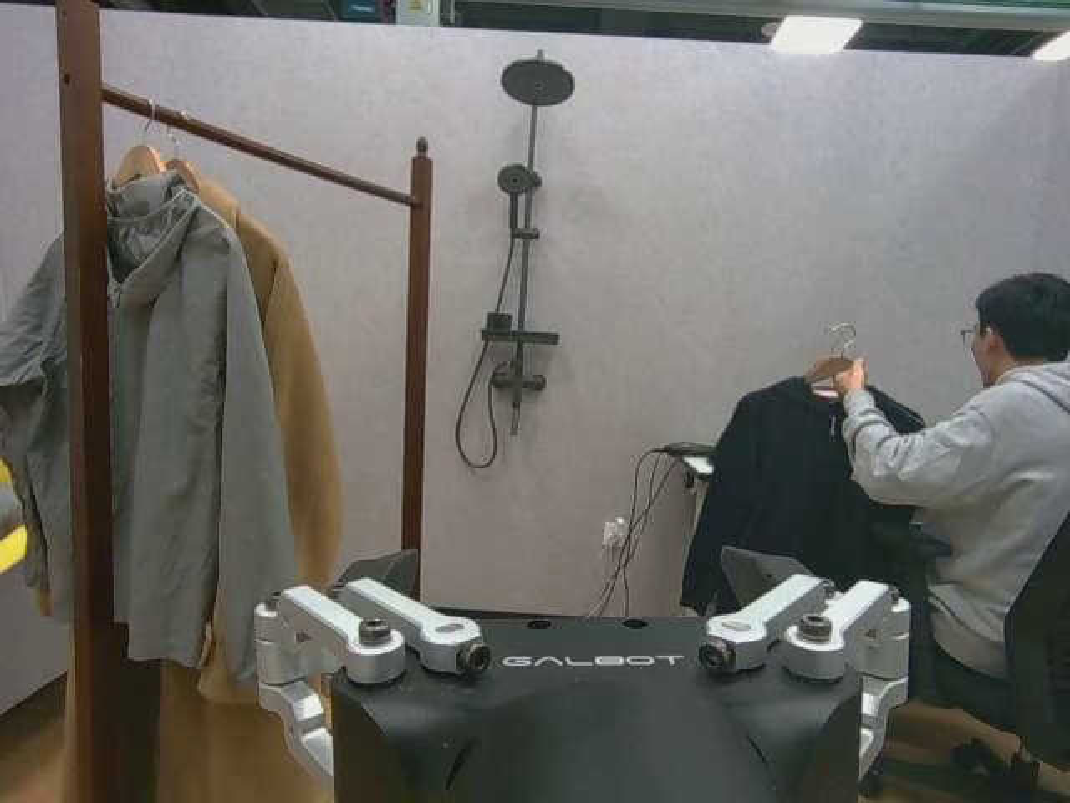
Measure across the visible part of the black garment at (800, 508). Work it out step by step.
Physical size ≈ 38.4 cm
Edge pixels: (711, 486), (871, 526)
Size in the image = √((871 - 711)² + (526 - 486)²) = 165 px
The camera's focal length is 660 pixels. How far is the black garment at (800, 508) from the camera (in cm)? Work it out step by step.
Depth = focal length × physical size / size in the image = 660 × 38.4 / 165 = 153.6 cm
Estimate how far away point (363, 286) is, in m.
2.416
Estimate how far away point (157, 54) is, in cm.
234.9
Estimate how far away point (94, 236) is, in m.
0.903
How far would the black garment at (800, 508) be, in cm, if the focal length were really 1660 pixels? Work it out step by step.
Depth = focal length × physical size / size in the image = 1660 × 38.4 / 165 = 386.3 cm
